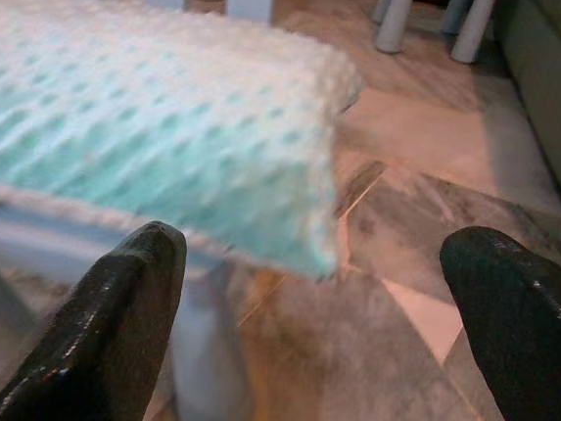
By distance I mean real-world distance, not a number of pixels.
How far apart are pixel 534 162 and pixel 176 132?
2.969ft

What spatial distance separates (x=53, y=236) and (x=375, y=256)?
1.778ft

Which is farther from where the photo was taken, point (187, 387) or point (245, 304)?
point (245, 304)

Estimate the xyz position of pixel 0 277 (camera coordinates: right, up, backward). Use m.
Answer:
(-0.284, -0.068, -0.404)

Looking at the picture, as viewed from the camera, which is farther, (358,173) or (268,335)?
(358,173)

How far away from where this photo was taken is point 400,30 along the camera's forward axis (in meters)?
1.206

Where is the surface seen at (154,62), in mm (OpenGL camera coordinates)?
(-85, 100, -269)

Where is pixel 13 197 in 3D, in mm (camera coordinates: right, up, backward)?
(-169, 8, -253)

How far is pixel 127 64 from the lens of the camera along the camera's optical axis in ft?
0.877

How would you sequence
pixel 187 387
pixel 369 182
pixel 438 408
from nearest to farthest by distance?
pixel 187 387 < pixel 438 408 < pixel 369 182

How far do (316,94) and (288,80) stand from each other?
2.2cm

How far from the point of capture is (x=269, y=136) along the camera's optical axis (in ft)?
0.776

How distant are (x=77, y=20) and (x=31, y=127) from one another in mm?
121

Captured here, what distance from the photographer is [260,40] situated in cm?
32.6

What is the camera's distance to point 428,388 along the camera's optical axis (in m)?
0.542

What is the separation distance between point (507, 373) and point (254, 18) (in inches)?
16.68

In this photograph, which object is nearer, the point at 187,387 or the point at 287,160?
the point at 287,160

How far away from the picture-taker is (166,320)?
0.087 m

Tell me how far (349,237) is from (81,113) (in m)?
0.554

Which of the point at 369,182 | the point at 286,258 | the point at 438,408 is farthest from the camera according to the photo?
the point at 369,182

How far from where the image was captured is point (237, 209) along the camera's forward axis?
22.5 centimetres

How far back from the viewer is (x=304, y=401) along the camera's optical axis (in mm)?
518

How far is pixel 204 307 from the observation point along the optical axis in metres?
0.295
